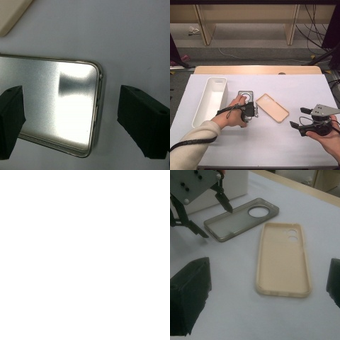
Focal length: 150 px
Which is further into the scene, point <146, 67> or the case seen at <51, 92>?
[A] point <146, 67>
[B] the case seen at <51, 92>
B

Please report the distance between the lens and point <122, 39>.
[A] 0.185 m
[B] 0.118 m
B

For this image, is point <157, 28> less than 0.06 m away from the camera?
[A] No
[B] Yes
A

